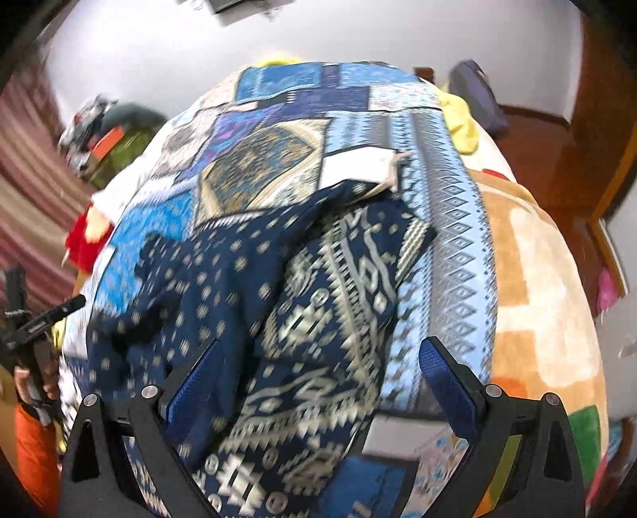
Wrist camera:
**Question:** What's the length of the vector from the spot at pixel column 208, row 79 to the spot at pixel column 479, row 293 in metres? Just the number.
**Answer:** 1.711

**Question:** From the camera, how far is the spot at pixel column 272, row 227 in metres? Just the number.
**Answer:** 0.222

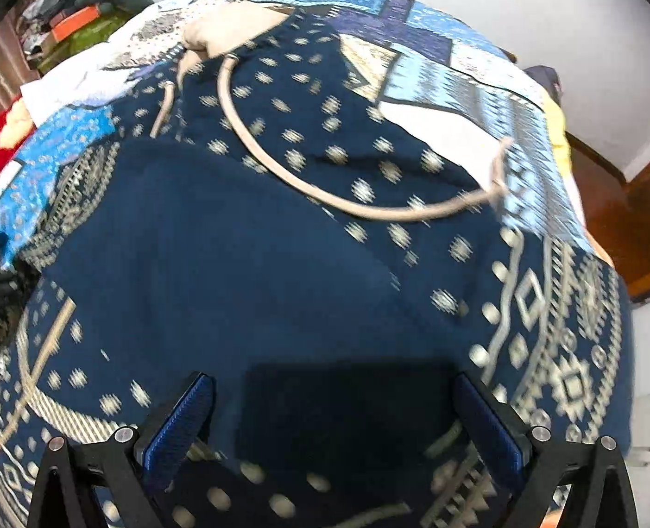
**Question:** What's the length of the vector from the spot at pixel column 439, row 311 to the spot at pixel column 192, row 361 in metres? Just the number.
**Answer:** 0.119

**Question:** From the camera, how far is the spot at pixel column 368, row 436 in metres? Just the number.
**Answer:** 0.096

